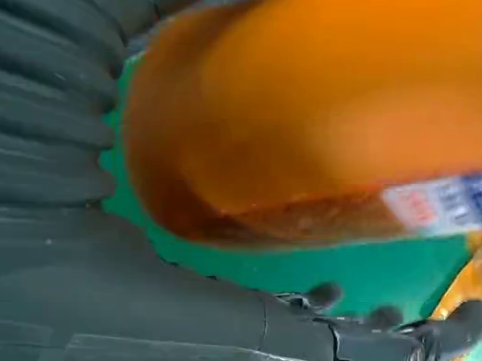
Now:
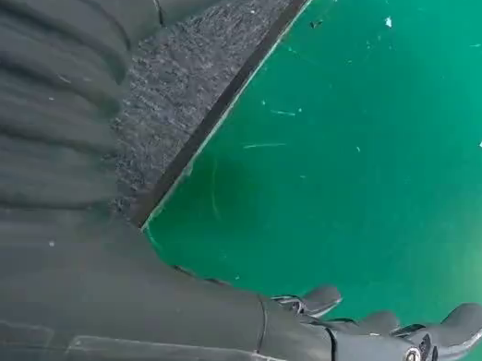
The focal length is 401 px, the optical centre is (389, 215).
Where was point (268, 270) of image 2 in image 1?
out of view
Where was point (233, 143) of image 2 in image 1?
out of view
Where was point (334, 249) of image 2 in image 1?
out of view
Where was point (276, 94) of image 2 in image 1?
out of view
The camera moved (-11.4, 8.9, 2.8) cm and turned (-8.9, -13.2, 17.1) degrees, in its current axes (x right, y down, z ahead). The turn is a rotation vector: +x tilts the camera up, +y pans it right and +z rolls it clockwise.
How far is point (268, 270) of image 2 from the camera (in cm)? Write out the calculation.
Same point in image 1: out of view, so can't triangulate
Depth by eye ≈ 19.1 cm
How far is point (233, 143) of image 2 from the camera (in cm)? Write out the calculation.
Same point in image 1: out of view, so can't triangulate
Depth by eye ≈ 17.4 cm
